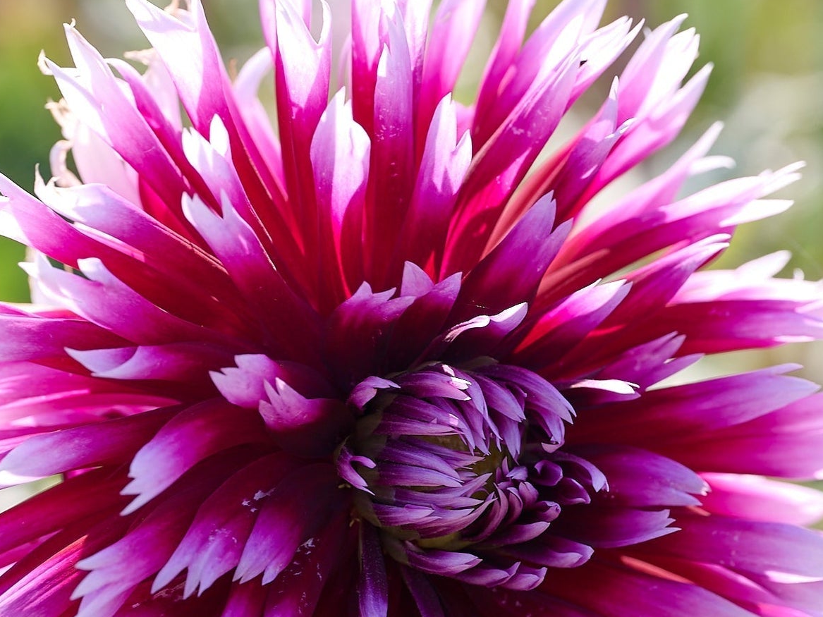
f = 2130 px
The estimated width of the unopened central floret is 0.038m.
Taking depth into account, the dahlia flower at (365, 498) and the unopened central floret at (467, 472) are 0.016m apart.
